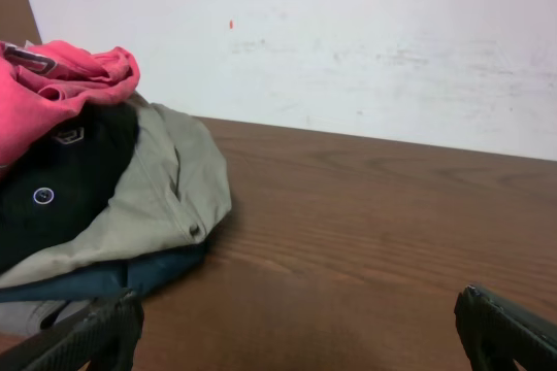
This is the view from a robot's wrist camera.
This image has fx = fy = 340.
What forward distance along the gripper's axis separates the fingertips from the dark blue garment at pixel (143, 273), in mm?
128 millimetres
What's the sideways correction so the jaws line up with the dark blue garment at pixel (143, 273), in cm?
11.9 centimetres to the left
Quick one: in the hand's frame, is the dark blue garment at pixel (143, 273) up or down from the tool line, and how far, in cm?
10.0 centimetres down
